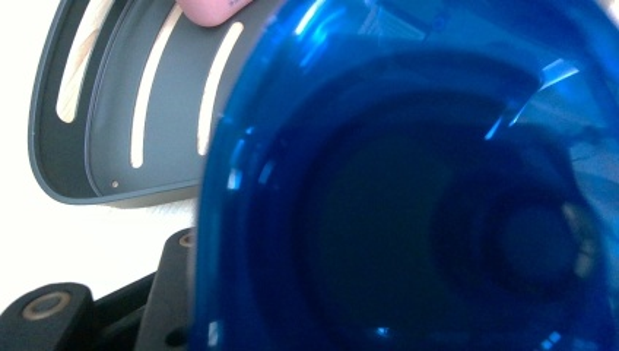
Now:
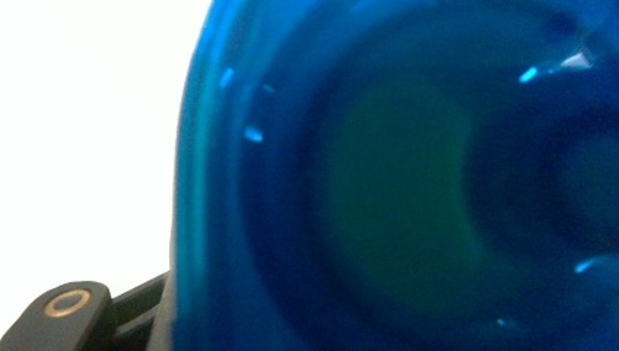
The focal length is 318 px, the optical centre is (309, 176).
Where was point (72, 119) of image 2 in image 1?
out of view
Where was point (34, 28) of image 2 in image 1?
out of view
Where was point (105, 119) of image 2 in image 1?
out of view
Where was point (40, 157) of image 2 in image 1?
out of view
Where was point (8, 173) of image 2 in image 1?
out of view
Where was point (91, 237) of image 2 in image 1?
out of view
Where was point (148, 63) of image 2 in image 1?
out of view
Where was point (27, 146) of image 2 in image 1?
out of view
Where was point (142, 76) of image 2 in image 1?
out of view
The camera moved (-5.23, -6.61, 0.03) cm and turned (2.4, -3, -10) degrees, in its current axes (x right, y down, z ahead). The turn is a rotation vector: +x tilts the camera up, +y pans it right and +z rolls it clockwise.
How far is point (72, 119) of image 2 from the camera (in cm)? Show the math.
Match in image 1: out of view, so can't triangulate
Depth ≈ 21.4 cm
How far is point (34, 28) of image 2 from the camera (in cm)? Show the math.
Match in image 1: out of view, so can't triangulate
Depth ≈ 22.8 cm
